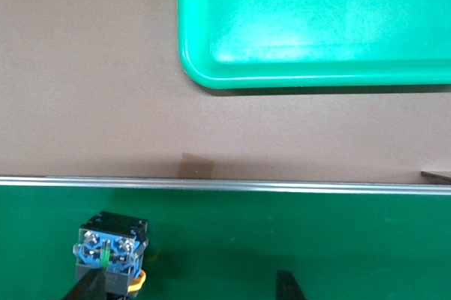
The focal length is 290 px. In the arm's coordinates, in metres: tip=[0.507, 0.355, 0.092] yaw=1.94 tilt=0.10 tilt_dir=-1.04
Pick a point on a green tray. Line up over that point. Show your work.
Green tray: pixel (245, 39)
Spot straight below the gripper: (200, 258)
Offset right in the picture: about 0.031 m
Offset up in the picture: about 0.155 m
Picture right, in the arm's axes = (cos(yaw), sin(yaw)) = (cos(1.94), sin(1.94)) = (-0.361, 0.933)
Picture up, in the arm's axes = (-sin(yaw), cos(yaw)) = (-0.933, -0.361)
Move = offset right * picture right + offset up * picture up = 0.031 * (-0.361, 0.933) + 0.155 * (-0.933, -0.361) = (-0.156, -0.027) m
New position = tip + move = (0.507, 0.355) + (-0.156, -0.027) = (0.351, 0.328) m
Length of the move = sqrt((-0.156)^2 + (-0.027)^2) = 0.158 m
Lined up to begin with (within 0.02 m)? 0.158 >= 0.02, so no
